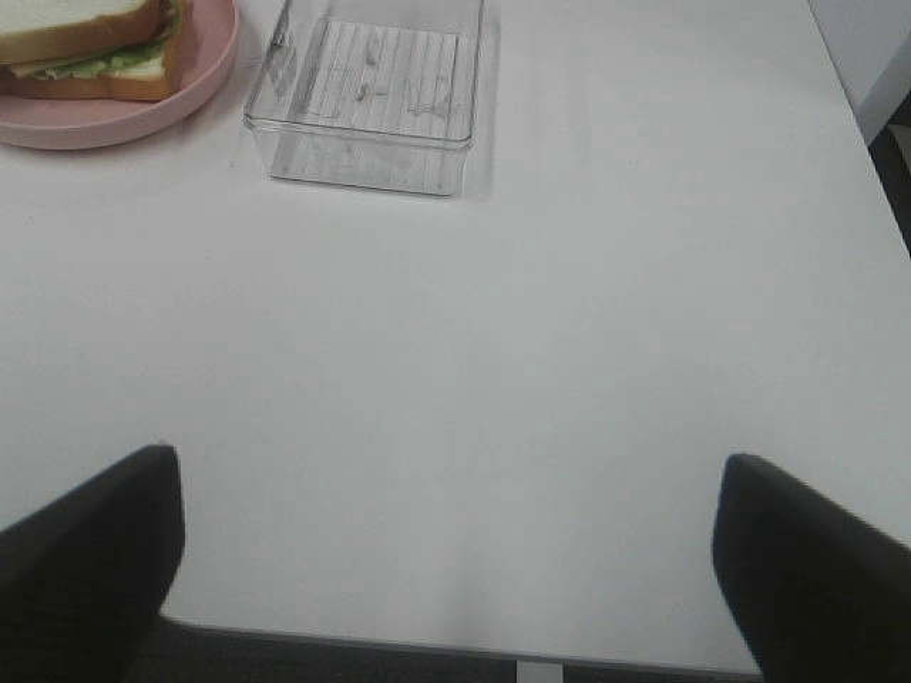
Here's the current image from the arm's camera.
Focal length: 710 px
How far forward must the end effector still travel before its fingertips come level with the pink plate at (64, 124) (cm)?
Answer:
36.6 cm
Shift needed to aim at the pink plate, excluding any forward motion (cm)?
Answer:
left 23.7 cm, up 2.3 cm
